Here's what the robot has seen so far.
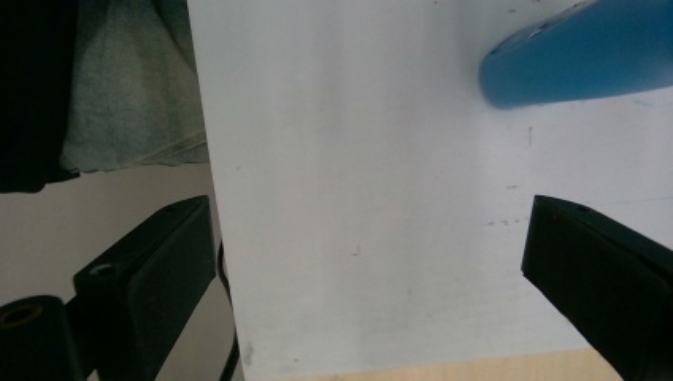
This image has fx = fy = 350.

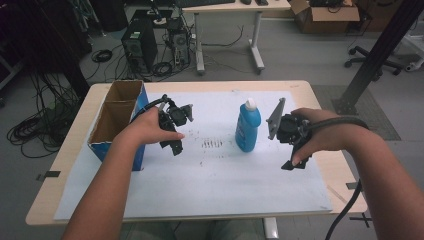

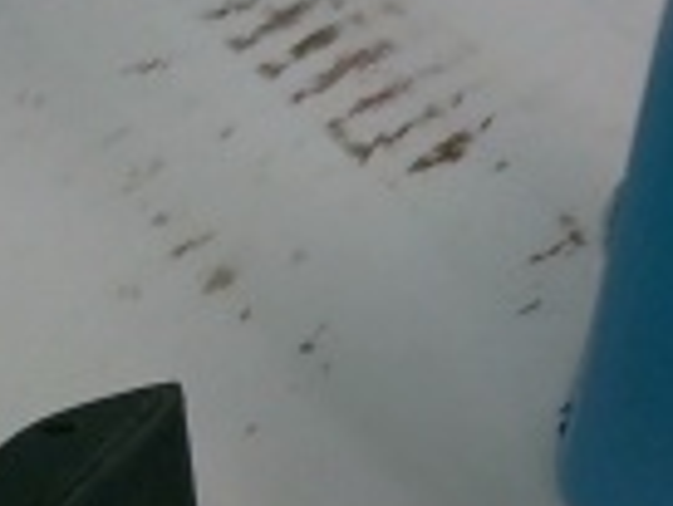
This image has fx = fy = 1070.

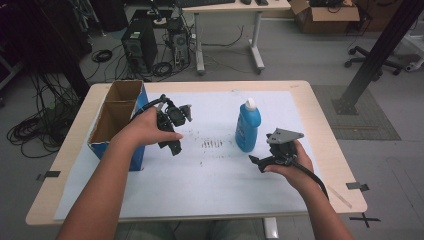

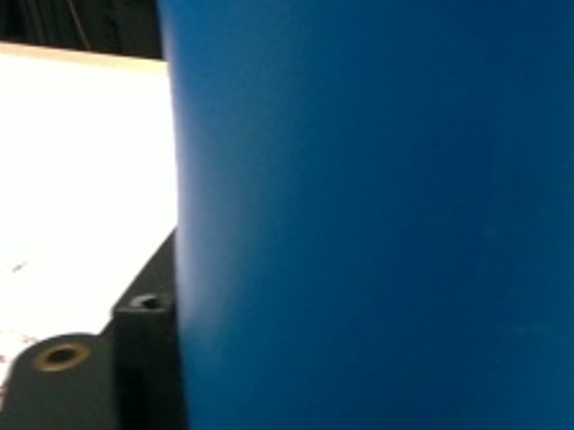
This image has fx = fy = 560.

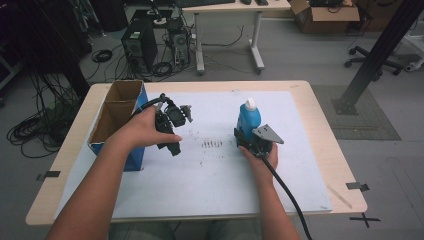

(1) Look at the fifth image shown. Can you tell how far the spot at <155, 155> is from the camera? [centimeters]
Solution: ~29.6 cm
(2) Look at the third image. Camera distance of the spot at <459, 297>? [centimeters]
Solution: ~20.2 cm
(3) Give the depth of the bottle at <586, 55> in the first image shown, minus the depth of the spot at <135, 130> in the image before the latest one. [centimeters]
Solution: -17.7 cm
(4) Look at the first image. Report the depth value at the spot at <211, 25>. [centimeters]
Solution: ~23.6 cm
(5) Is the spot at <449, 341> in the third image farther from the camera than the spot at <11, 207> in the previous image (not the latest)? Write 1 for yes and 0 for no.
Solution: 0
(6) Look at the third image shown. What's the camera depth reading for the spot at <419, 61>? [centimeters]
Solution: ~24.8 cm
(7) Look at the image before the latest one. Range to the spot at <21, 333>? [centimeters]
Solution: ~18.3 cm
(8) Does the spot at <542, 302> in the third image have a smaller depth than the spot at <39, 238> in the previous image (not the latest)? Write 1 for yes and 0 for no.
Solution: 1
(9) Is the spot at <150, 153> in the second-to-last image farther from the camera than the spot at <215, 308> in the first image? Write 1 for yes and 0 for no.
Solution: 0
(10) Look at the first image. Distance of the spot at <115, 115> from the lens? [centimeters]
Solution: ~33.8 cm
